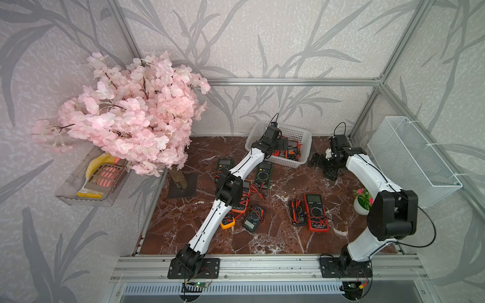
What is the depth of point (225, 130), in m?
1.244
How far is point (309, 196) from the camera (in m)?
0.929
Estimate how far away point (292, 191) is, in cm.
98.1
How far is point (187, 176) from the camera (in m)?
1.045
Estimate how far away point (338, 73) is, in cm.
96.0
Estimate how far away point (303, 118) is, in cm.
117.9
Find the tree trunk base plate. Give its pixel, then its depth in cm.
(191, 190), 97.7 cm
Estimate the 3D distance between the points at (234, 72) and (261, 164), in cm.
51.0
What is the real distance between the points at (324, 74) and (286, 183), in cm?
60.4
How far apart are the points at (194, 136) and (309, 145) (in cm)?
74.3
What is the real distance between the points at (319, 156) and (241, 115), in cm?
55.5
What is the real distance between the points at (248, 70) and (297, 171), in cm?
60.4
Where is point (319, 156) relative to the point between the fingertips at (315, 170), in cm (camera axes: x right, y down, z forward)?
-0.7, -7.1, -7.8
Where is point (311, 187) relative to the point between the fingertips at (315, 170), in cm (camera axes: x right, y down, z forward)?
0.7, 9.9, 8.8
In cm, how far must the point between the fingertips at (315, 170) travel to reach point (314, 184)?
13.5
